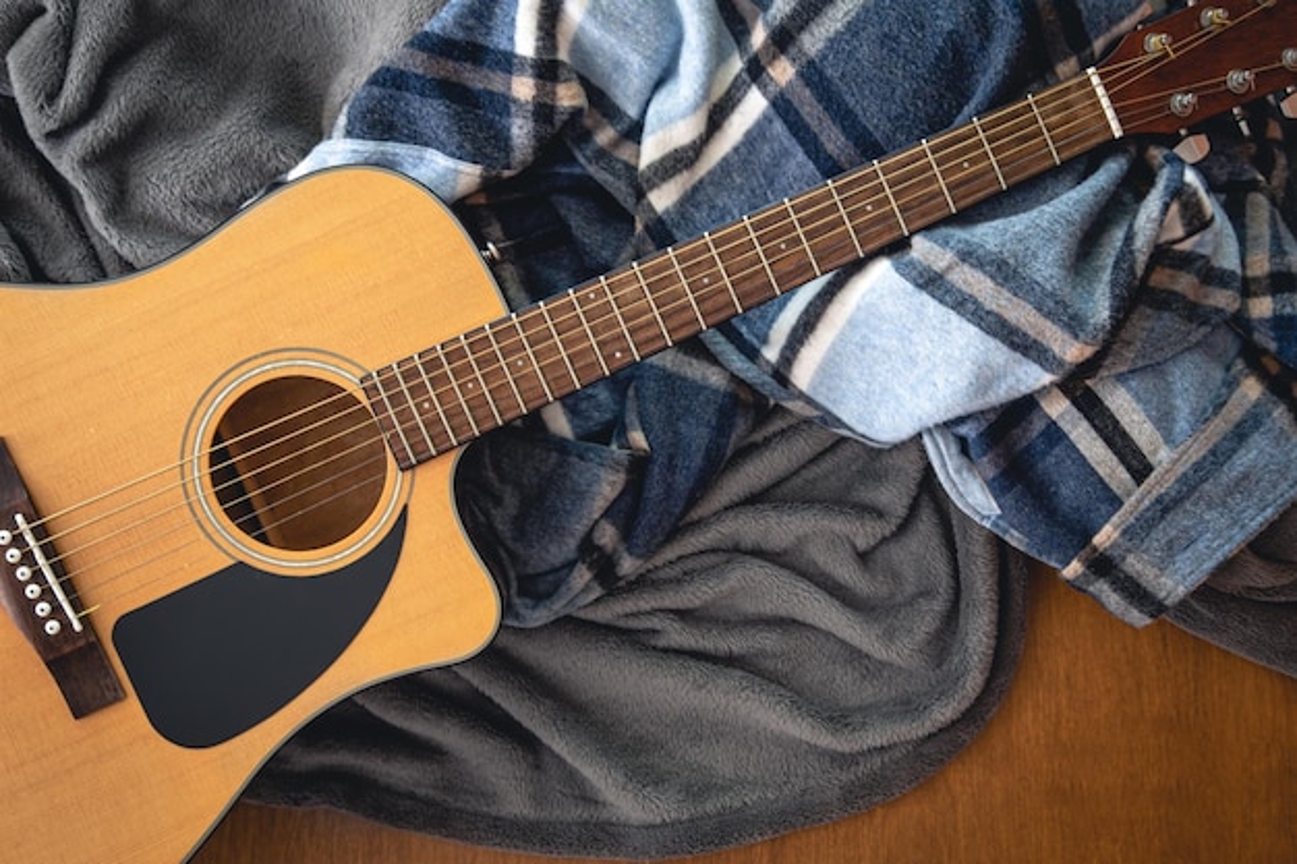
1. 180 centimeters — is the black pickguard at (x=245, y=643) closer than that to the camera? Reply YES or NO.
YES
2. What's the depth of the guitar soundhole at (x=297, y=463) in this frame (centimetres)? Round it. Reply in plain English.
That's 106 centimeters.
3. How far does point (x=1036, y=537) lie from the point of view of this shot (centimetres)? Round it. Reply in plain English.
Close to 110 centimeters.
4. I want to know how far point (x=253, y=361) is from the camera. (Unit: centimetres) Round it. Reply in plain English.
Looks like 102 centimeters.
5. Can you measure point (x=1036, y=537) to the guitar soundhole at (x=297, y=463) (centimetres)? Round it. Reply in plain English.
That's roughly 45 centimeters.
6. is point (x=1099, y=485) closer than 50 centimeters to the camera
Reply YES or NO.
NO
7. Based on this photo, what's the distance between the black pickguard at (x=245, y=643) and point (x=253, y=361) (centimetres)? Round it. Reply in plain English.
Looks like 16 centimeters.
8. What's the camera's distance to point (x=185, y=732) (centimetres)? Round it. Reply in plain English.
About 101 centimeters.
